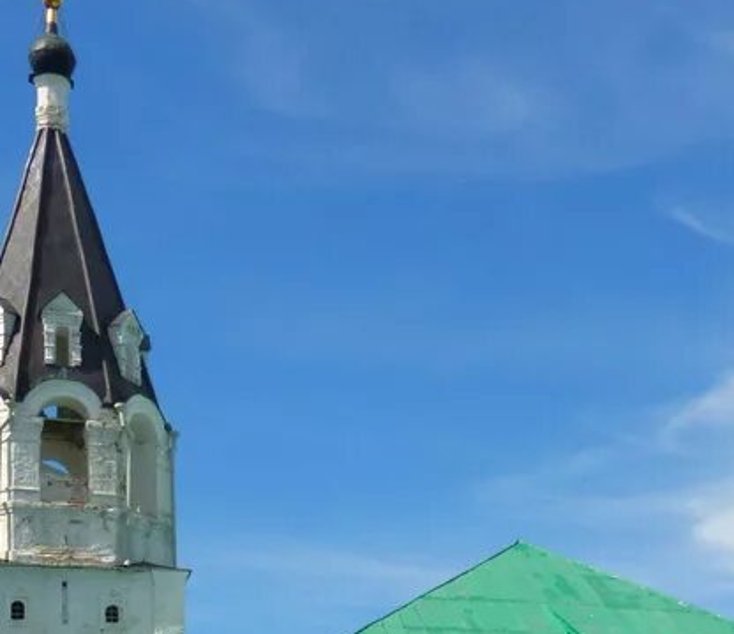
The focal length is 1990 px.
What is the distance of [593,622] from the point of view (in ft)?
104

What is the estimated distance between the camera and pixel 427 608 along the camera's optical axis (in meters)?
31.4

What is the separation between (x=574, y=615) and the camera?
31.7m

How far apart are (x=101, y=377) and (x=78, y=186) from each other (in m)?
4.36

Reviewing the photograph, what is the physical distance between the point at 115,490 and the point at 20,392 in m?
2.31

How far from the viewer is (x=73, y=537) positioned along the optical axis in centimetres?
3469

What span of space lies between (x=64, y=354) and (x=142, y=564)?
3.92 meters

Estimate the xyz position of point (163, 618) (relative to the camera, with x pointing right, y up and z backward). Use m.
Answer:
(-3.53, -5.23, -34.64)

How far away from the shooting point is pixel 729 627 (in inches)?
1278

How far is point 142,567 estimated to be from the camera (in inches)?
1365

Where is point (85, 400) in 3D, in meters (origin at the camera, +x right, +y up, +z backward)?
(-4.84, -1.45, -34.85)

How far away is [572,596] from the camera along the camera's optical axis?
1270 inches

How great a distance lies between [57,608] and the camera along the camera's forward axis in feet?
113

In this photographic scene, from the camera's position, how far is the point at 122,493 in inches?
1377

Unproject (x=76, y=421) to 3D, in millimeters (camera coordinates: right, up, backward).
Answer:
(-5052, -1834, -35243)
